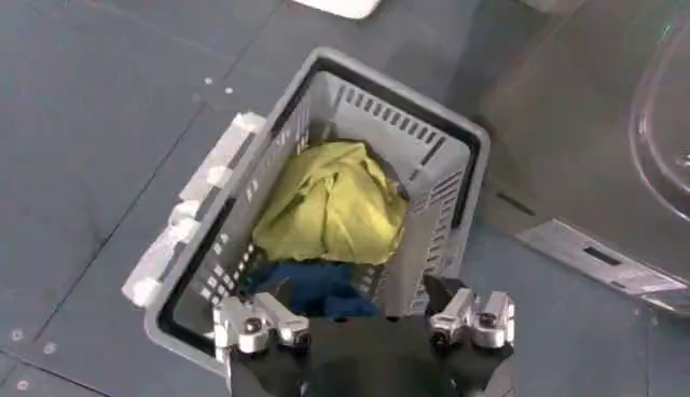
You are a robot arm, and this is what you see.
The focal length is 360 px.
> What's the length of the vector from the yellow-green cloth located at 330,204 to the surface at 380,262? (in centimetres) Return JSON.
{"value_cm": 12.0}
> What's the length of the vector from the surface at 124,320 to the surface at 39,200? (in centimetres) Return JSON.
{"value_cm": 23.8}
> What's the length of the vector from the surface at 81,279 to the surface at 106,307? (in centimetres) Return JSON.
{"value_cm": 5.7}
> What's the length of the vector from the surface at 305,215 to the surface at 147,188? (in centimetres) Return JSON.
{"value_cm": 28.0}
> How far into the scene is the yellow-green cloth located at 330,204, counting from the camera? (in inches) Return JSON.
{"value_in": 20.7}
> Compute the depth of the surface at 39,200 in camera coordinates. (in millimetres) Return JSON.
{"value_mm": 548}
